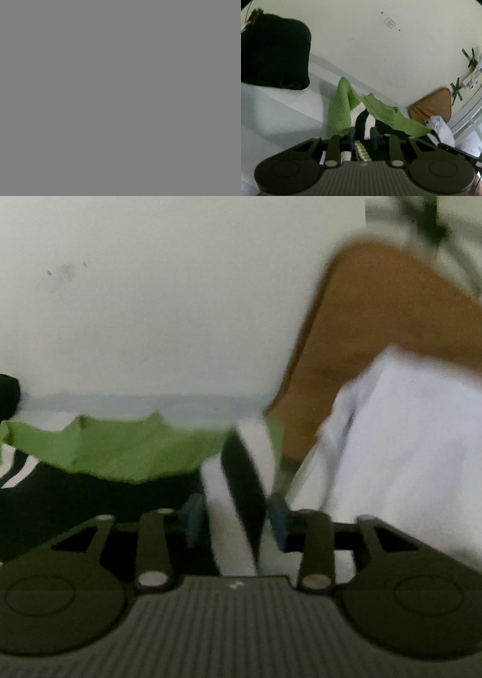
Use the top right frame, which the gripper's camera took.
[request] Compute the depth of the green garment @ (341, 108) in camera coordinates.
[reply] 167 mm
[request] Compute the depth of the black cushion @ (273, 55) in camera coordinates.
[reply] 122 mm
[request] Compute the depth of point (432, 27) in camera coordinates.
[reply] 269 mm
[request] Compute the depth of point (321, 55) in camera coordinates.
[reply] 322 mm
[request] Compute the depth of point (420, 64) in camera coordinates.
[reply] 367 mm
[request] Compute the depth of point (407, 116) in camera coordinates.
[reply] 431 mm
